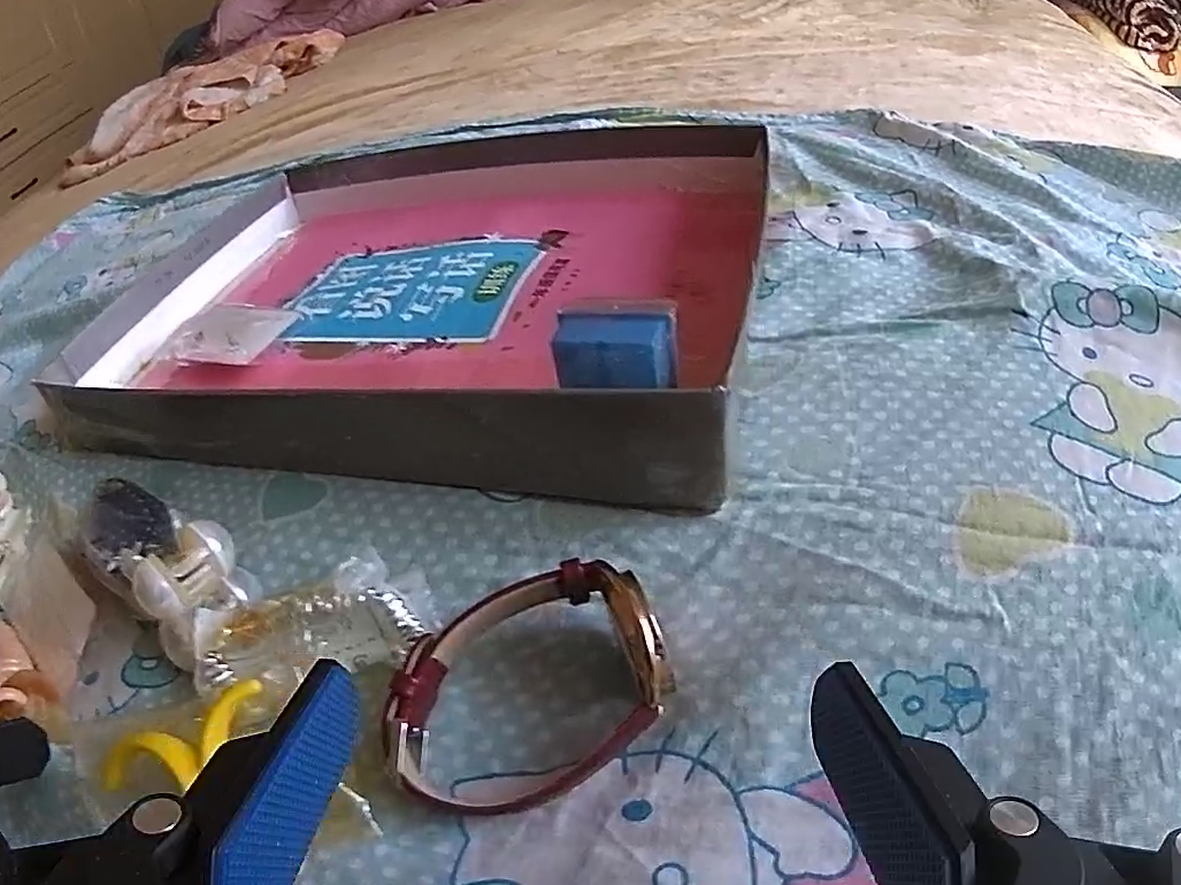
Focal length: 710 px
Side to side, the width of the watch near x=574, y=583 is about 2 inches.
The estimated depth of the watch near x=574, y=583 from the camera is 7 inches.
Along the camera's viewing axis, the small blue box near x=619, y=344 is 7 inches out.
